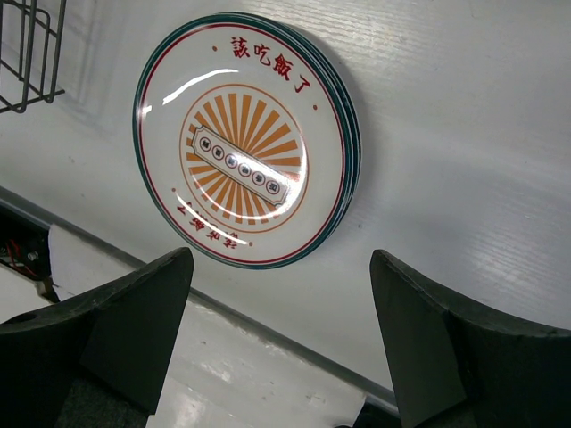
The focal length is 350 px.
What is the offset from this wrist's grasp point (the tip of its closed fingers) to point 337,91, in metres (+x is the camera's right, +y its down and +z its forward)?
(0.032, -0.091, 0.060)

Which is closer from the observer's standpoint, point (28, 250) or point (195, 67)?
point (195, 67)

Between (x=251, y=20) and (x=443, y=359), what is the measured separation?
0.211m

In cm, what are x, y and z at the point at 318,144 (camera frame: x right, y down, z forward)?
(1.6, -4.4, 22.9)

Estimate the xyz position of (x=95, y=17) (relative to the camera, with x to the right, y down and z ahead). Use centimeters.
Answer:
(-16.6, -16.3, 29.0)

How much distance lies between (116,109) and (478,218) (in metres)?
0.310

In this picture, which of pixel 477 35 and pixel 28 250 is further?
pixel 28 250

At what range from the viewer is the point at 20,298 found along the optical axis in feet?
1.734

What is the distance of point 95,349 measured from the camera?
78 millimetres

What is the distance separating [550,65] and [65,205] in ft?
1.509

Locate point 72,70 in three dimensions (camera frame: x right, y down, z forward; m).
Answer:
(-0.205, -0.130, 0.321)

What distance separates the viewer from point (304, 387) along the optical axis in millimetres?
335

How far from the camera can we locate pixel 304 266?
11.42 inches

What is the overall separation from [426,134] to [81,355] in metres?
0.208

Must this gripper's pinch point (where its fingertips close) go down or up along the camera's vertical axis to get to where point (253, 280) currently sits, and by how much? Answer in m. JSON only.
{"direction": "down", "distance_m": 0.044}

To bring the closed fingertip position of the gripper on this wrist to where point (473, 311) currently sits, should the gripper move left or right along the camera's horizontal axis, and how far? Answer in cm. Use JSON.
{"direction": "right", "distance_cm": 4.8}

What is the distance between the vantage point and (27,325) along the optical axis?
68 mm

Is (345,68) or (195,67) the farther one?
(195,67)

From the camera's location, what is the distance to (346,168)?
222 millimetres

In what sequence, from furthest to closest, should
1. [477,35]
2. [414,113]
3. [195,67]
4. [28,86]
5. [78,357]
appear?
[28,86], [195,67], [414,113], [477,35], [78,357]

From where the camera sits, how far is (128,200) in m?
0.352

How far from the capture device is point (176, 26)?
26.2cm

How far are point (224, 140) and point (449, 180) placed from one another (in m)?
0.159

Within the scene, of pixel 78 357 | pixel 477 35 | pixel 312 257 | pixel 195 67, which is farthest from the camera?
pixel 312 257

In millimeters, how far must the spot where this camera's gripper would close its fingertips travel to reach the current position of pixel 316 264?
140

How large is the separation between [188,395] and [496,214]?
40.1 centimetres

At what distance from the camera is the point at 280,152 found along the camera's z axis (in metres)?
0.246
